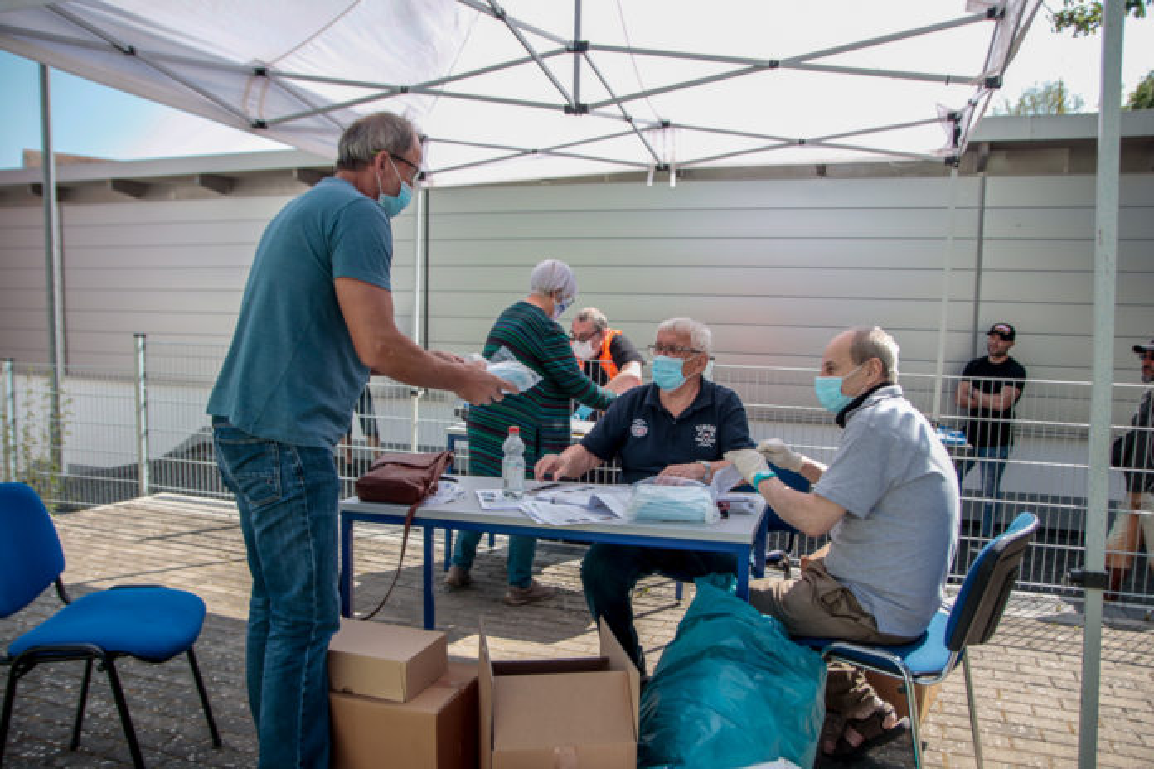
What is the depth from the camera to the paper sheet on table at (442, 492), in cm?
277.1
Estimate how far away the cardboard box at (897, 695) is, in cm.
261.1
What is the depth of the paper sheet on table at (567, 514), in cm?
248.0
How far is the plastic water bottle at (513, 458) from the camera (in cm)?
273.6
